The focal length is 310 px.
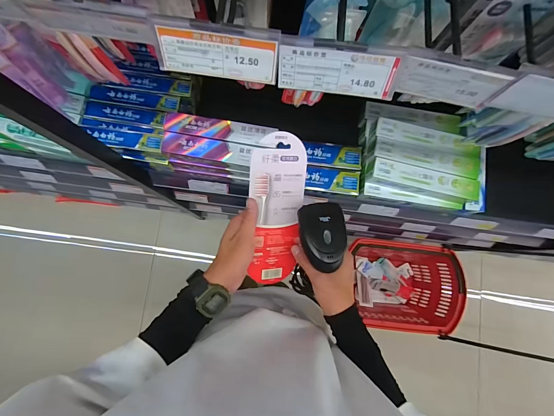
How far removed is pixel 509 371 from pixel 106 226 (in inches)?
88.32

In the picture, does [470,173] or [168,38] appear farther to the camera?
[470,173]

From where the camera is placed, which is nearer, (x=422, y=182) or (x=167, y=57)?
(x=167, y=57)

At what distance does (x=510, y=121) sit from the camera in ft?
1.38

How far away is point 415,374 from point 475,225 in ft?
4.58

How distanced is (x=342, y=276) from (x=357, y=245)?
756mm

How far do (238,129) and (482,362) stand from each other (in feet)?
5.22

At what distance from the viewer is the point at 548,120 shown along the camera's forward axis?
37.5 cm

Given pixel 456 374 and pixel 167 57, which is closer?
pixel 167 57

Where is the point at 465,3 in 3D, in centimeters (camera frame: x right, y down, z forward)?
(22.3, -24.2, 36.1)

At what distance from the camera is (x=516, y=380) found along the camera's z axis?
57.47 inches

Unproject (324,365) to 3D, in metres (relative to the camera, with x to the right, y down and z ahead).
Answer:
(0.055, 0.183, 0.355)

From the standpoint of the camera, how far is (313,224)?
1.332 ft

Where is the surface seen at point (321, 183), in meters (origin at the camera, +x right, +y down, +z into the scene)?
(0.100, -0.054, 0.686)

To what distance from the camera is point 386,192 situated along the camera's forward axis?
67.5 cm

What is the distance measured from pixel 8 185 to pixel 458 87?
1.50 metres

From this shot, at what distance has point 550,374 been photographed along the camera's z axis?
57.61 inches

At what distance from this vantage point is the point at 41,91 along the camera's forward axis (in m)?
0.45

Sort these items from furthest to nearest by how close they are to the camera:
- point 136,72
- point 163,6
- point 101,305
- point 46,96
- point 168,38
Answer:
point 101,305
point 136,72
point 46,96
point 163,6
point 168,38

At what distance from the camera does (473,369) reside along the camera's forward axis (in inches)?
58.08

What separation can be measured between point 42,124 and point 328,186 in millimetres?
515

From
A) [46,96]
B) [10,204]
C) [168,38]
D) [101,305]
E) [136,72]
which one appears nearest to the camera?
[168,38]

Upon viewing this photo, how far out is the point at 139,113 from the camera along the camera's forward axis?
63.1 centimetres
